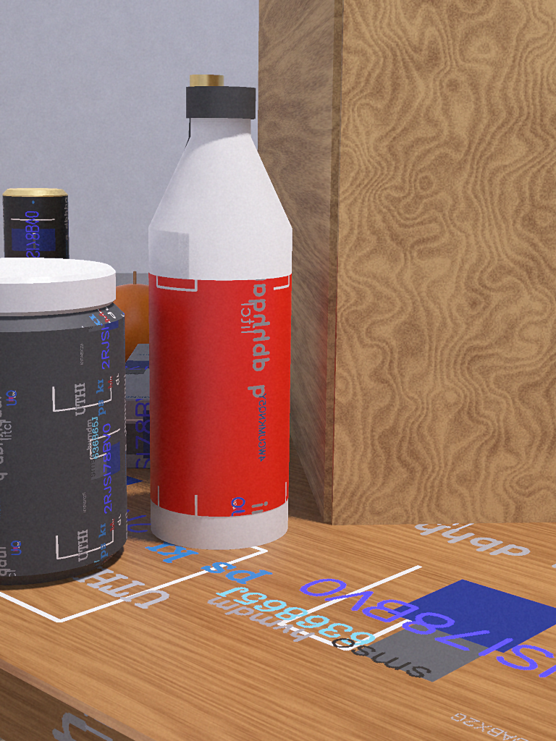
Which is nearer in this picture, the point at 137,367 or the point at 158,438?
the point at 158,438

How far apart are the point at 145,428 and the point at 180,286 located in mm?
157

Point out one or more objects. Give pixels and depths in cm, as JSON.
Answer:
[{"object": "bottle", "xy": [219, 337], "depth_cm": 50.0}]

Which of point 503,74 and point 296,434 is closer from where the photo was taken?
point 503,74

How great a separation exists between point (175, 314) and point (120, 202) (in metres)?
3.990

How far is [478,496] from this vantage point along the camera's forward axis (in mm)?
556

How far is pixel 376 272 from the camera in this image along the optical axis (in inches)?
20.96

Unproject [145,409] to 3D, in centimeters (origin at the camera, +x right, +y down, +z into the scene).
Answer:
(-7.1, 2.1, 63.8)

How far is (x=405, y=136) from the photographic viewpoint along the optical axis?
0.522 meters

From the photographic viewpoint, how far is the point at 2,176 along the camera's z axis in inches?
175.51

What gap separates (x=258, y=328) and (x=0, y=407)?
0.115 metres

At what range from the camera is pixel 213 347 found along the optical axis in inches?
19.73

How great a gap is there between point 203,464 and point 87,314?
0.286 feet

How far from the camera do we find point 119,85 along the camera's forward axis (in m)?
4.332

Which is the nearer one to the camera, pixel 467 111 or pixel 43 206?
pixel 467 111

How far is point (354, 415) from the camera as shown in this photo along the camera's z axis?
54.4 cm

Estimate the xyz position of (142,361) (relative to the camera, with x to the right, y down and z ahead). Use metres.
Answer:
(-0.085, -0.006, 0.745)

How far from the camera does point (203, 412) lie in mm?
507
